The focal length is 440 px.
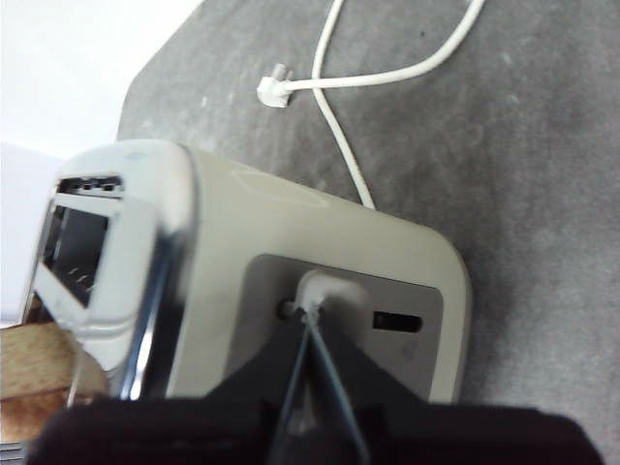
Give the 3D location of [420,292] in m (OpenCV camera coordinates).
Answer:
(0.045, 0.027, 0.189)

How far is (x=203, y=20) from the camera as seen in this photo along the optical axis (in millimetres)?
627

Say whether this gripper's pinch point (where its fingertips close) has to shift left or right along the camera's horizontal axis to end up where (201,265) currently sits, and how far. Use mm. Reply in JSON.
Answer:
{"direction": "left", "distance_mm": 34}

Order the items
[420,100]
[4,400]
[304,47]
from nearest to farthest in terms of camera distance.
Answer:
[4,400] < [420,100] < [304,47]

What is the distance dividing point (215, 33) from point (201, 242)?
1.772ft

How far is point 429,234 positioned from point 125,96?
3.000 feet

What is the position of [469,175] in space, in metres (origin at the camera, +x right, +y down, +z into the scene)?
(0.086, -0.031, 0.248)

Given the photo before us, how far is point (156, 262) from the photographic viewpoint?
0.128 m

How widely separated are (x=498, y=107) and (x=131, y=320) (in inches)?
8.41

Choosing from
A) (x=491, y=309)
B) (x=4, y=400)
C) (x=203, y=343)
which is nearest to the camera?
(x=203, y=343)

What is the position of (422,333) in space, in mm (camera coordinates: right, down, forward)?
(46, 45, 192)

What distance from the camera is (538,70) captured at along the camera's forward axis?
22.8 cm

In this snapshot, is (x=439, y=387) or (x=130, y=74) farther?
(x=130, y=74)

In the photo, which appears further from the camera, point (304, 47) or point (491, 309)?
point (304, 47)

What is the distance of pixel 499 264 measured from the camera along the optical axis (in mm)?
227

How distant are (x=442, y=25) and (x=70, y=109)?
35.97 inches

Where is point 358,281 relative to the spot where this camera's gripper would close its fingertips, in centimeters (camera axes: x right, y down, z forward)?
(1.6, -0.7, 3.1)

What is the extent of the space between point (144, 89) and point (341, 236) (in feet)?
2.489

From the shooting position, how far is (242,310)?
0.440 ft

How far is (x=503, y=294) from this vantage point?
0.223m

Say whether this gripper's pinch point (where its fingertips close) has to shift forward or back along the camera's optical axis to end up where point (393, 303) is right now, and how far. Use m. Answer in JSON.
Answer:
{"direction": "forward", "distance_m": 0.044}

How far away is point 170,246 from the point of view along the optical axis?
12.7cm

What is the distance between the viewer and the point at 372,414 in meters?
0.066

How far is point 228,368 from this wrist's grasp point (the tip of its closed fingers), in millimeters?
31

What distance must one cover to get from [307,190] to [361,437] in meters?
0.120

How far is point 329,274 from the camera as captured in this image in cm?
15.5

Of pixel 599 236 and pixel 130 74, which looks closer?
pixel 599 236
